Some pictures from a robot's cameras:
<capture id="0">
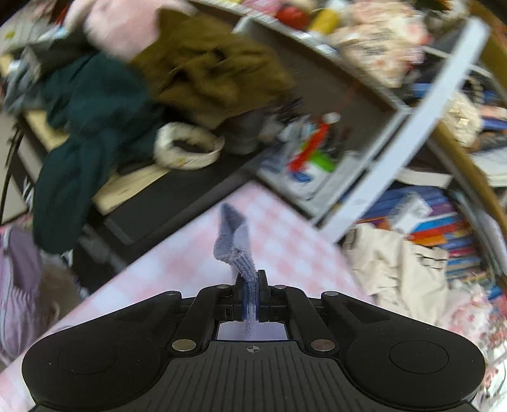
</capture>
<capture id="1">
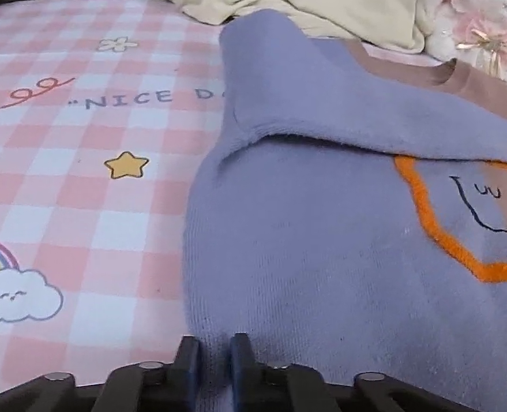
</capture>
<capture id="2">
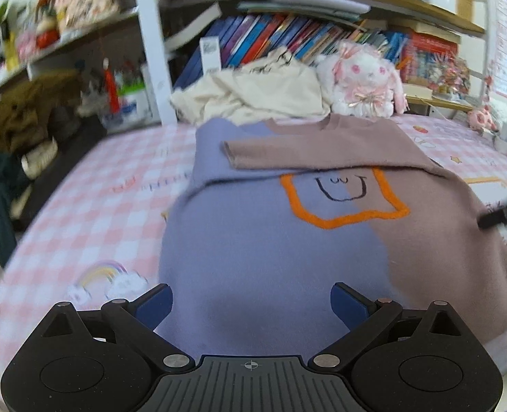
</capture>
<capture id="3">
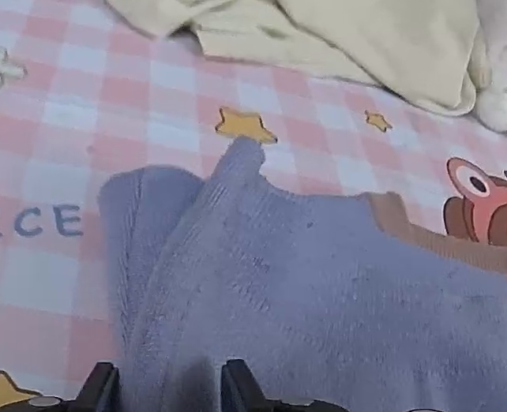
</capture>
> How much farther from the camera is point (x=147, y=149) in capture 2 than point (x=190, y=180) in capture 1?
209 mm
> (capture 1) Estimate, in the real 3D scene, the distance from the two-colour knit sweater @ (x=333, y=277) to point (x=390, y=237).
50 mm
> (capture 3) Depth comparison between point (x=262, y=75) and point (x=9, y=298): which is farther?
Point (x=262, y=75)
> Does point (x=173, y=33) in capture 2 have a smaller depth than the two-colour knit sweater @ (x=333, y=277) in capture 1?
No
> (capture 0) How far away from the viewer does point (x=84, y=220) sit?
194 mm
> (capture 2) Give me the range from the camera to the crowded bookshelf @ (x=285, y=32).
522 mm
